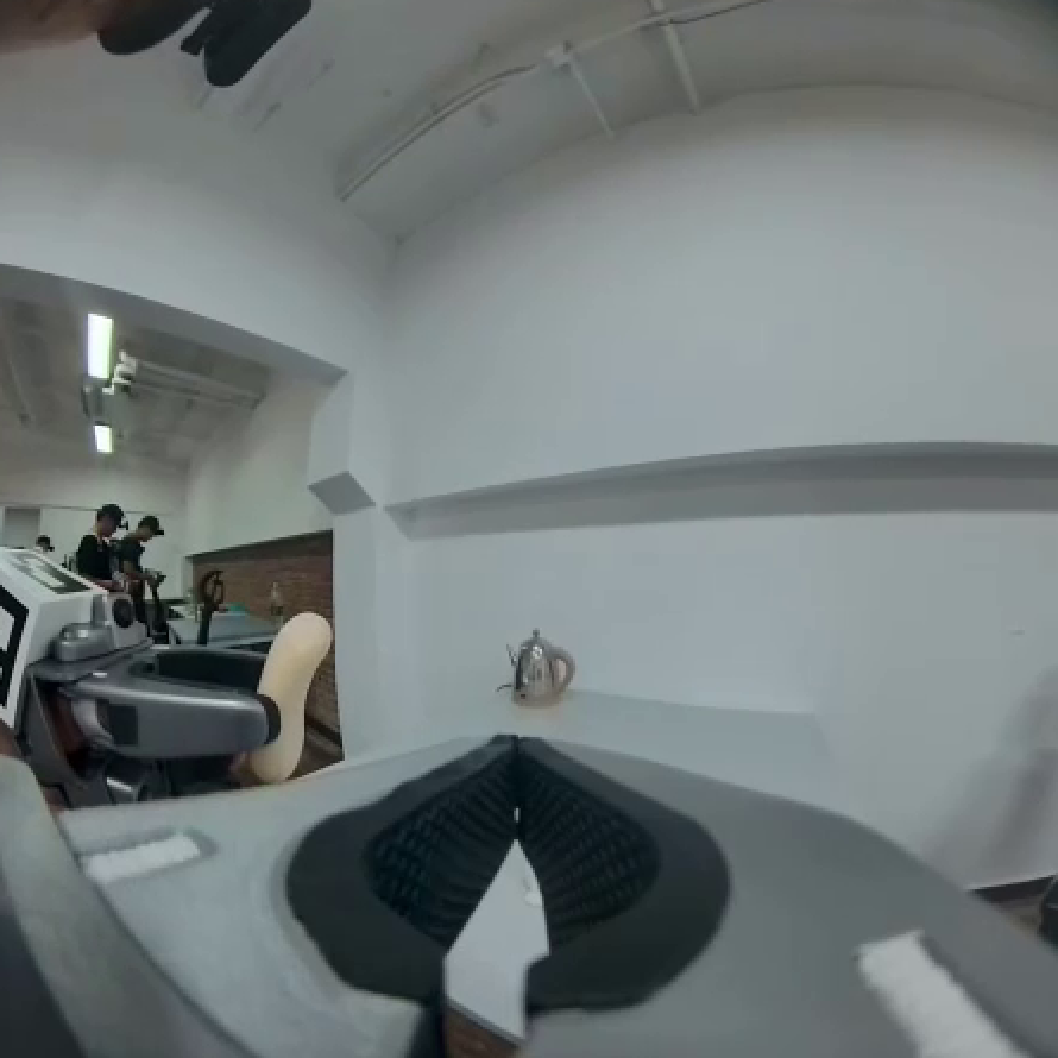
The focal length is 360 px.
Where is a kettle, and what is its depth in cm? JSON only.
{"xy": [540, 669], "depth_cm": 107.7}
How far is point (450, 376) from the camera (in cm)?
132.6
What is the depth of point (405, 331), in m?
1.507
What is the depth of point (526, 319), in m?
1.136
